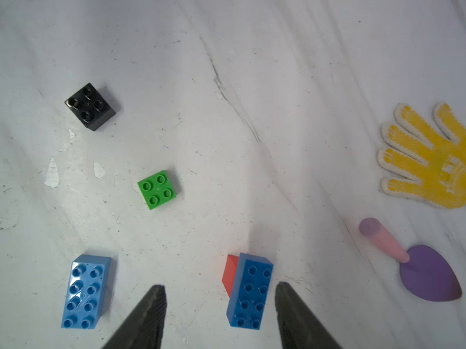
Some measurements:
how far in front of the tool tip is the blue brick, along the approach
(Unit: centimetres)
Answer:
7.4 centimetres from the fingertips.
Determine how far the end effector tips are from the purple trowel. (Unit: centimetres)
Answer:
Roughly 38.7 centimetres.
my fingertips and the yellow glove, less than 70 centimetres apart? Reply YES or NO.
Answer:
YES
